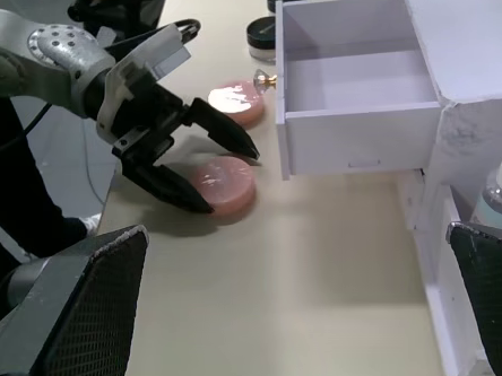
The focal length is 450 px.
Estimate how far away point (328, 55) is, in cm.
34.5
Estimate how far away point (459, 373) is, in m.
0.226
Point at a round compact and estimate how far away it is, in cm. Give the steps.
Position in the image: (223, 180)
Edge pixels: (203, 197), (251, 171)
Apparent size = sqrt((251 - 203)**2 + (197 - 171)**2) = 55 px
True size ~ 4.3 cm
Depth = focal length * true size / apparent size = 450 * 4.3 / 55 = 35.2 cm
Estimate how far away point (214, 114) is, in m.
0.367
